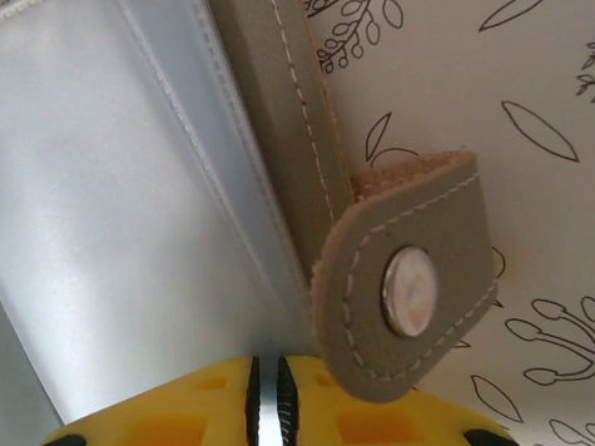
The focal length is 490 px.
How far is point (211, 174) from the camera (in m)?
0.080
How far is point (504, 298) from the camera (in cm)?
8.1
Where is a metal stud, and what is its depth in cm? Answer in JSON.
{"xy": [406, 286], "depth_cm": 6.1}
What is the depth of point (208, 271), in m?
0.087
